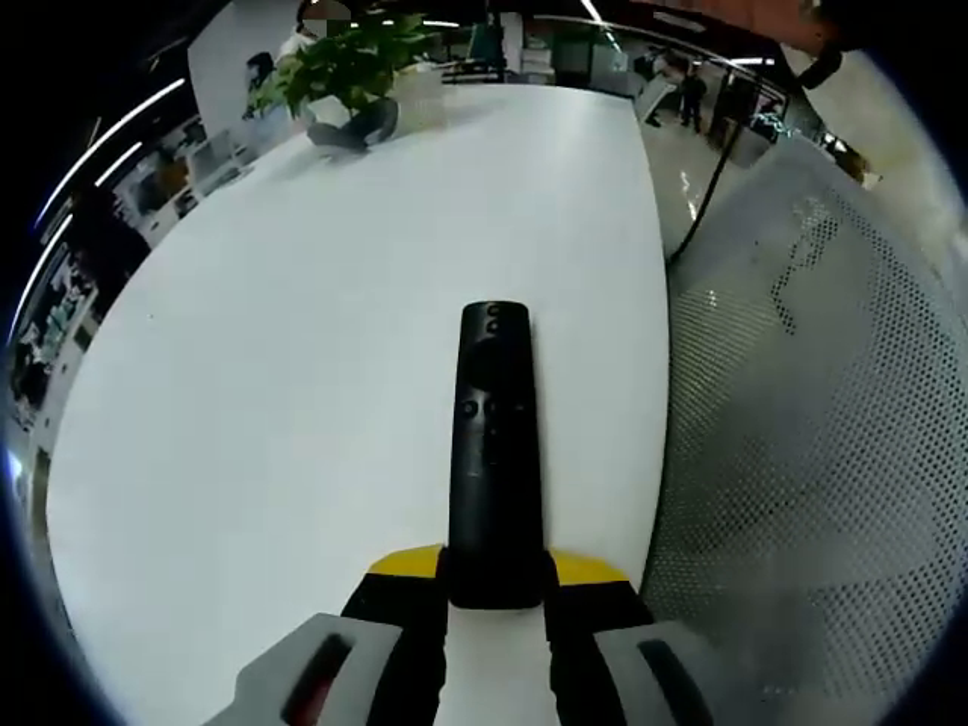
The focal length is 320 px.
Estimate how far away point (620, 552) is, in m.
0.12
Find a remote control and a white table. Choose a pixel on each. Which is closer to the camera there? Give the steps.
Remote control: at (492, 439), depth ~ 12.4 cm
White table: at (273, 394), depth ~ 16.3 cm
Comparison: 12.4 < 16.3
Answer: remote control
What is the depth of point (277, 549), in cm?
11.7
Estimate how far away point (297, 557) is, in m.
0.12
